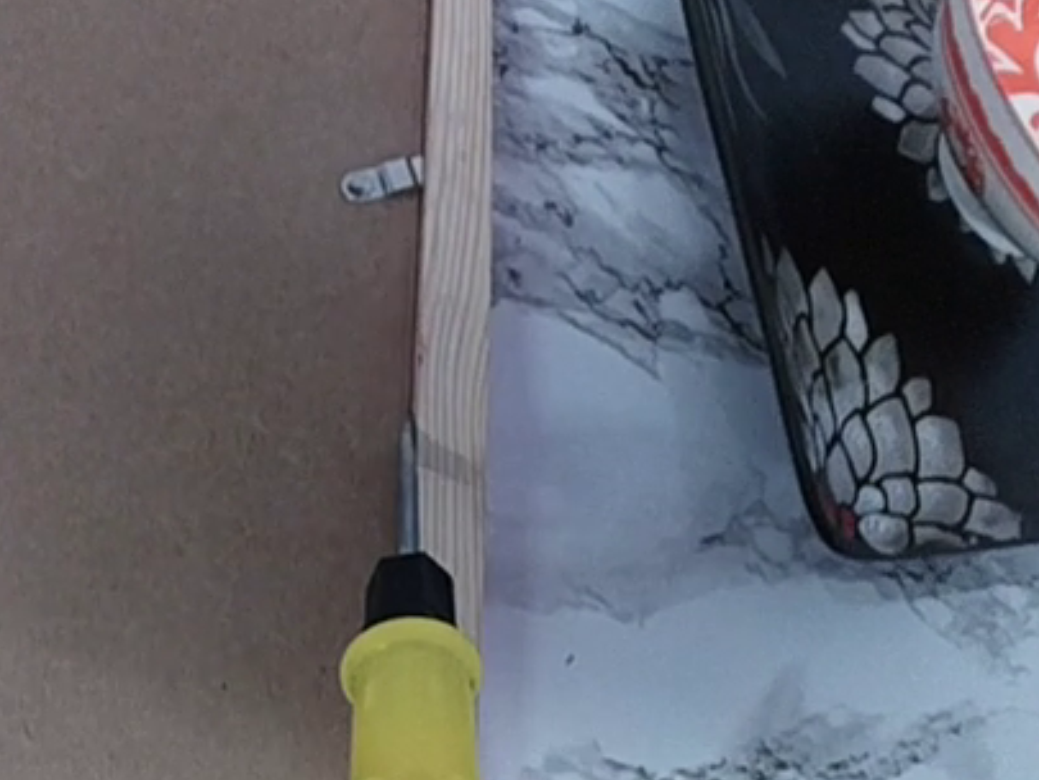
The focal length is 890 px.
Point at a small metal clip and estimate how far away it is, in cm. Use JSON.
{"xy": [380, 183], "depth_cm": 19.2}
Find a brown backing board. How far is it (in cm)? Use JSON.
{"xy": [8, 327], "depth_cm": 17.4}
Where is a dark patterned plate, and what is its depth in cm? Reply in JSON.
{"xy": [973, 404], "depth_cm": 20.3}
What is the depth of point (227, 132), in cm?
19.2
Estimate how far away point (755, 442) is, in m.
0.202
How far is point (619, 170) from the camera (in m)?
0.217
